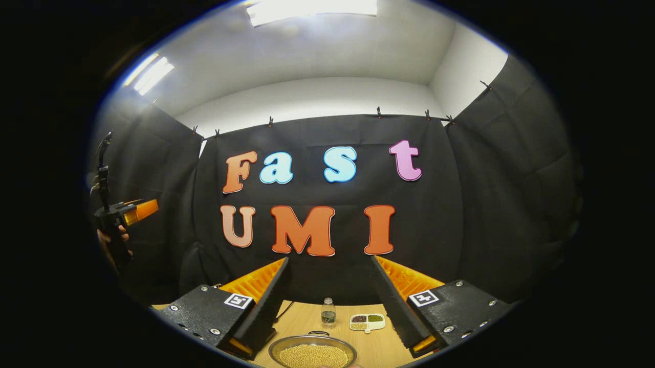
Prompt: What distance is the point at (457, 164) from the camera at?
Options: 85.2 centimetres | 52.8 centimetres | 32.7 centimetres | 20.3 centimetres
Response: 85.2 centimetres

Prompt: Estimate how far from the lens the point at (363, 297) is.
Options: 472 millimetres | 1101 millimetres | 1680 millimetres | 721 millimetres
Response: 721 millimetres

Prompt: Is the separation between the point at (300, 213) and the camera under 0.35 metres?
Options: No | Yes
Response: No

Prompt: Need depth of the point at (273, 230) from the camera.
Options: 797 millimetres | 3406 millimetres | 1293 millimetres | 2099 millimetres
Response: 797 millimetres

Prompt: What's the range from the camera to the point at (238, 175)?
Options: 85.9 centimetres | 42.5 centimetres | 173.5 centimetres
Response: 85.9 centimetres

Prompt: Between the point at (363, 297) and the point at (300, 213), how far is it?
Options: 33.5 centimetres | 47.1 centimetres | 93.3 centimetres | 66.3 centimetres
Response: 66.3 centimetres

